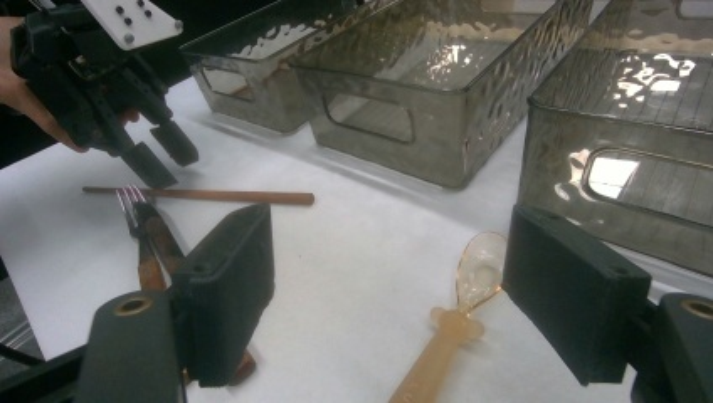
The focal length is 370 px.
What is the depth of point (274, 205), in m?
0.29
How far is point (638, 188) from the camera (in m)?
0.22
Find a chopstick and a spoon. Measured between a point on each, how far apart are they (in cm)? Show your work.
Chopstick: pixel (231, 195), depth ≈ 30.0 cm
Spoon: pixel (478, 277), depth ≈ 20.4 cm
Difference in the image plane ≈ 17.7 cm
Depth difference = 30.0 - 20.4 = 9.6 cm
Total distance = √(difference in the image plane² + depth difference²) = √(17.7² + 9.6²) = 20.1 cm
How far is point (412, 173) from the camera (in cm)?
27.3
